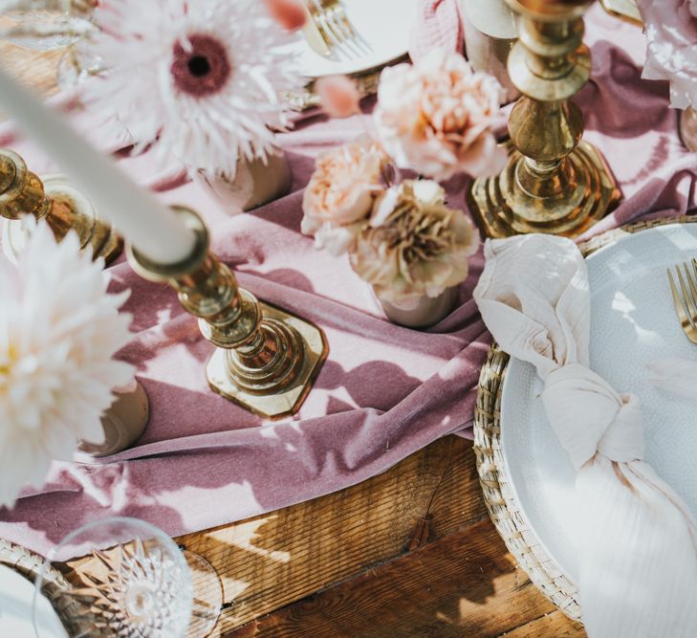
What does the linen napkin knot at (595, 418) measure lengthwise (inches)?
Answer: About 3.0 inches, I think.
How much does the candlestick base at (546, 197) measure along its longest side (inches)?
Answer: It's about 4.1 inches long.
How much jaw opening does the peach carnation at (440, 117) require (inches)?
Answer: It's about 2.6 inches across.
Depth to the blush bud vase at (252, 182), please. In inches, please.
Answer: 28.8 inches.
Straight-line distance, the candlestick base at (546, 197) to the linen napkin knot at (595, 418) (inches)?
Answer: Around 6.9 inches.
